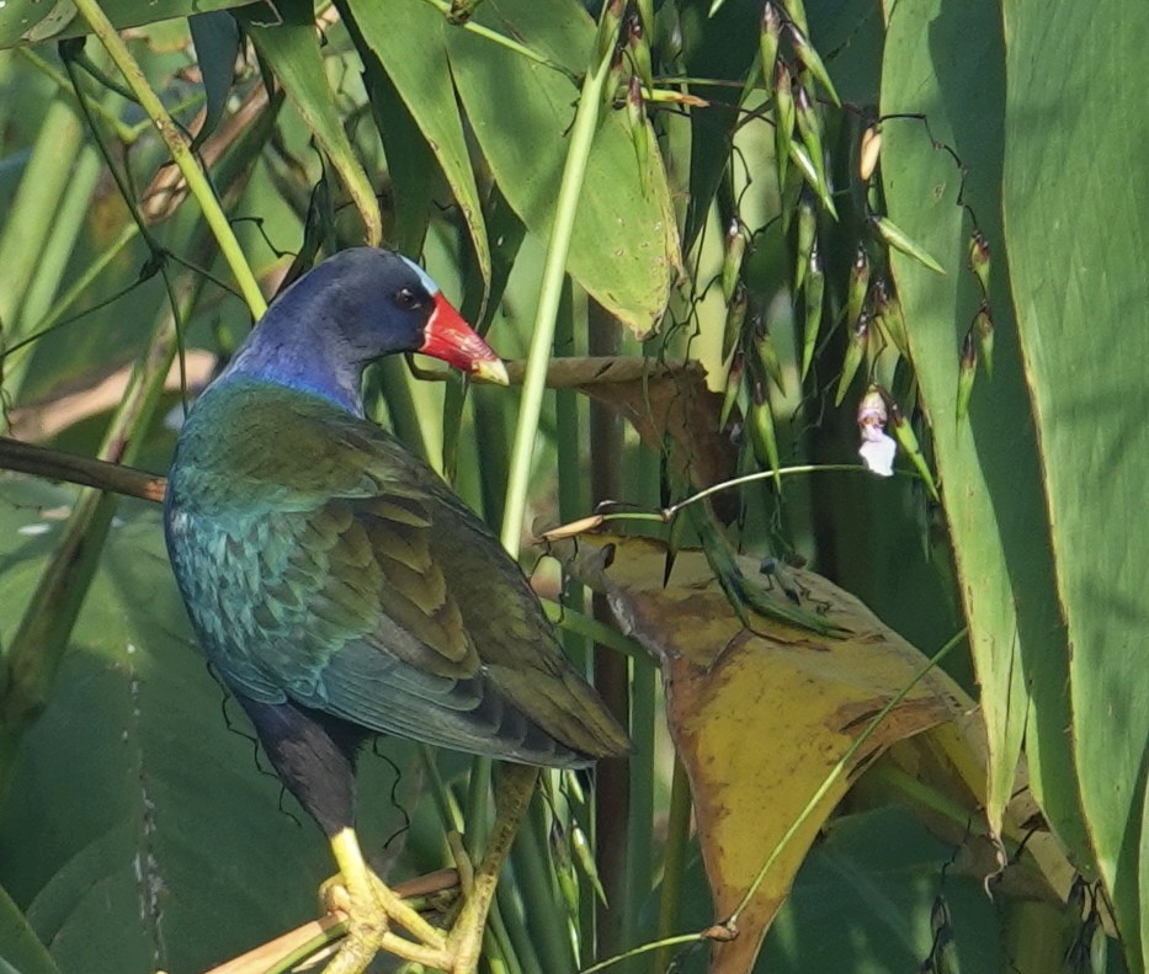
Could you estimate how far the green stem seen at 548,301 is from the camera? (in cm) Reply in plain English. Somewhere near 84.1cm.
